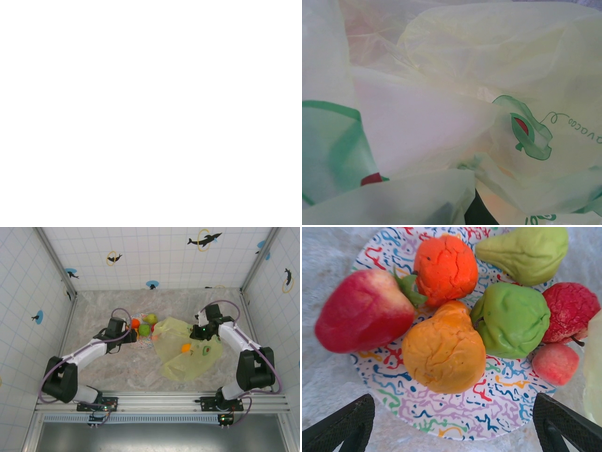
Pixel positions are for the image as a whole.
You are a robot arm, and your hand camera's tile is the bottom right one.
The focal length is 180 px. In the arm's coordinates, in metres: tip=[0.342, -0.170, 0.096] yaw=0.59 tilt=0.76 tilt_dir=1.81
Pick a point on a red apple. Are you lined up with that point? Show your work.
Red apple: at (365, 311)
Spot straight below the gripper: (426, 394)
Gap right in the picture: about -0.052 m
Gap up in the picture: about 0.059 m
Picture right, in the arm's axes = (cos(yaw), sin(yaw)) = (cos(0.59), sin(0.59)) = (0.831, 0.556)
Picture up, in the arm's axes = (-sin(yaw), cos(yaw)) = (-0.556, 0.831)
Move = gap right * picture right + gap up * picture up = -0.052 * (0.831, 0.556) + 0.059 * (-0.556, 0.831) = (-0.076, 0.020) m
Goal = tip + move = (0.342, -0.170) + (-0.076, 0.020) = (0.266, -0.150) m
Length of the move = sqrt((-0.076)^2 + 0.020^2) = 0.079 m
Lined up (within 0.02 m)? 0.079 >= 0.02, so no
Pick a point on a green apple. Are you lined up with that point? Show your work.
Green apple: at (513, 318)
Spot straight below the gripper: (426, 394)
Gap right in the picture: about 0.055 m
Gap up in the picture: about 0.058 m
Picture right, in the arm's axes = (cos(yaw), sin(yaw)) = (cos(0.59), sin(0.59)) = (0.831, 0.556)
Picture up, in the arm's axes = (-sin(yaw), cos(yaw)) = (-0.556, 0.831)
Move = gap right * picture right + gap up * picture up = 0.055 * (0.831, 0.556) + 0.058 * (-0.556, 0.831) = (0.013, 0.079) m
Goal = tip + move = (0.342, -0.170) + (0.013, 0.079) = (0.355, -0.091) m
Length of the move = sqrt(0.013^2 + 0.079^2) = 0.080 m
Lined up (within 0.02 m)? 0.080 >= 0.02, so no
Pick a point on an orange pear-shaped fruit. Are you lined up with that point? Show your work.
Orange pear-shaped fruit: at (445, 351)
Spot straight below the gripper: (426, 394)
Gap right in the picture: about 0.001 m
Gap up in the picture: about 0.031 m
Picture right, in the arm's axes = (cos(yaw), sin(yaw)) = (cos(0.59), sin(0.59)) = (0.831, 0.556)
Picture up, in the arm's axes = (-sin(yaw), cos(yaw)) = (-0.556, 0.831)
Move = gap right * picture right + gap up * picture up = 0.001 * (0.831, 0.556) + 0.031 * (-0.556, 0.831) = (-0.016, 0.026) m
Goal = tip + move = (0.342, -0.170) + (-0.016, 0.026) = (0.326, -0.144) m
Length of the move = sqrt((-0.016)^2 + 0.026^2) = 0.031 m
Lined up (within 0.02 m)? 0.031 >= 0.02, so no
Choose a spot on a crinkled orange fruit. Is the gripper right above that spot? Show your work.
Crinkled orange fruit: at (445, 267)
Spot straight below the gripper: (426, 394)
Gap right in the picture: about 0.002 m
Gap up in the picture: about 0.097 m
Picture right, in the arm's axes = (cos(yaw), sin(yaw)) = (cos(0.59), sin(0.59)) = (0.831, 0.556)
Picture up, in the arm's axes = (-sin(yaw), cos(yaw)) = (-0.556, 0.831)
Move = gap right * picture right + gap up * picture up = 0.002 * (0.831, 0.556) + 0.097 * (-0.556, 0.831) = (-0.052, 0.082) m
Goal = tip + move = (0.342, -0.170) + (-0.052, 0.082) = (0.290, -0.088) m
Length of the move = sqrt((-0.052)^2 + 0.082^2) = 0.097 m
Lined up (within 0.02 m)? 0.097 >= 0.02, so no
